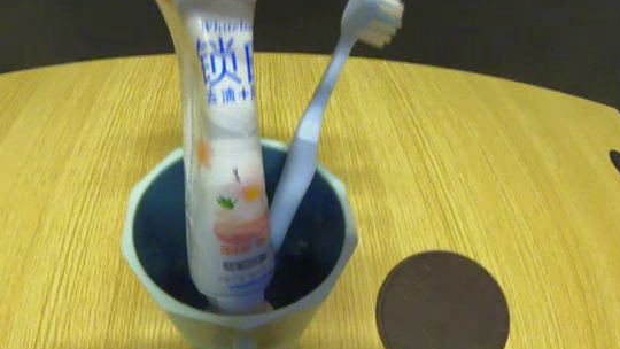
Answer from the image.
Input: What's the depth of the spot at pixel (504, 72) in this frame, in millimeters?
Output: I'd say 394 millimeters.
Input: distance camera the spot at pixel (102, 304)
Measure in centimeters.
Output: Depth: 17.2 centimeters.
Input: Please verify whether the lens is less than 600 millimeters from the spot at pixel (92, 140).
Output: yes
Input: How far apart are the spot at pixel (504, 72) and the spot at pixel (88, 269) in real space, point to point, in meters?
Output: Just about 0.480 meters.
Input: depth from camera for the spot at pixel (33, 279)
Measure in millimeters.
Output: Around 171 millimeters.
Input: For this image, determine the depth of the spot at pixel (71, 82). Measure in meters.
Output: Depth: 0.311 meters.
